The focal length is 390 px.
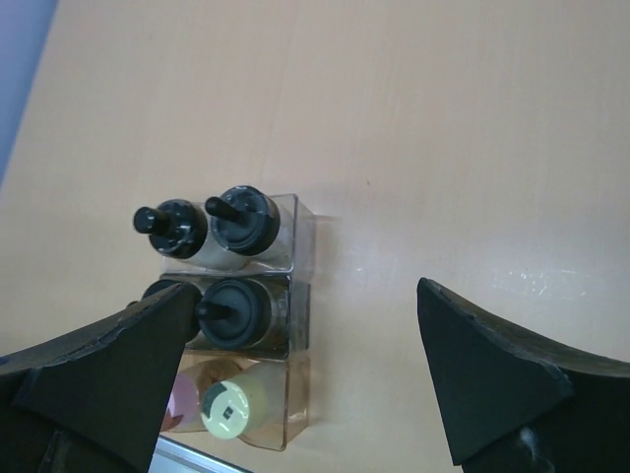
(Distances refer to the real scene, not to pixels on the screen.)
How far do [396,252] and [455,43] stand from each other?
245mm

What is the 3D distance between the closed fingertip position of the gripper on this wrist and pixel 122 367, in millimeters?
70

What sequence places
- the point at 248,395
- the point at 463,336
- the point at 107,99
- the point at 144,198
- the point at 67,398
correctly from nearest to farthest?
the point at 67,398
the point at 463,336
the point at 248,395
the point at 144,198
the point at 107,99

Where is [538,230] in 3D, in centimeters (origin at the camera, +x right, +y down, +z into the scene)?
(21.0, -0.9, 36.5)

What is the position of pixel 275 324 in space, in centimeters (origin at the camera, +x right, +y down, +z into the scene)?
(-3.8, 7.8, 35.7)

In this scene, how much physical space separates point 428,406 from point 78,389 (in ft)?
1.15

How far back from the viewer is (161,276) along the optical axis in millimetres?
432

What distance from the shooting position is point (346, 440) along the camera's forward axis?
385mm

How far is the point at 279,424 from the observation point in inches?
13.54

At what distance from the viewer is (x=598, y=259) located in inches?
13.54

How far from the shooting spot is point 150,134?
564mm

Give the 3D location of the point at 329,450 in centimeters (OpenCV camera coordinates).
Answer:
(1.2, 21.3, 38.9)

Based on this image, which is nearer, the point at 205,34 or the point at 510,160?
the point at 510,160

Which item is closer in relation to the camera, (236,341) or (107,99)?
(236,341)

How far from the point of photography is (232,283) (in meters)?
0.34

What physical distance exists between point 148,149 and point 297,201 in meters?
0.30

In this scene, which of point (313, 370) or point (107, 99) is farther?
point (107, 99)

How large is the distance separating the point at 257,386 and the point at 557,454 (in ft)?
0.98

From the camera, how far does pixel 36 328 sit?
56.2 centimetres

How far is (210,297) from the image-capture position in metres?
0.34

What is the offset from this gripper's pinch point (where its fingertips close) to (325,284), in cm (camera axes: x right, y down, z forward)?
(1.4, 3.0, 27.7)

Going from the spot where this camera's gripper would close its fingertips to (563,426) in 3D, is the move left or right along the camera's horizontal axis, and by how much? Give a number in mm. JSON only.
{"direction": "right", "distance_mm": 44}

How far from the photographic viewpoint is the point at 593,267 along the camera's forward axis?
13.55 inches

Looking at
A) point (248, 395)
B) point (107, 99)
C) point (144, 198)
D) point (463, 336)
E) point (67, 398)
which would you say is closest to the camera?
point (67, 398)

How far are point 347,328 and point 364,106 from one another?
25.3 cm

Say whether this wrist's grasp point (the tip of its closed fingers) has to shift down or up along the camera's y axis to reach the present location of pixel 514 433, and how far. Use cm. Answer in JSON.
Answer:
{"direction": "down", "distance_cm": 1.9}

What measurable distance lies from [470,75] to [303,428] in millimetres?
412
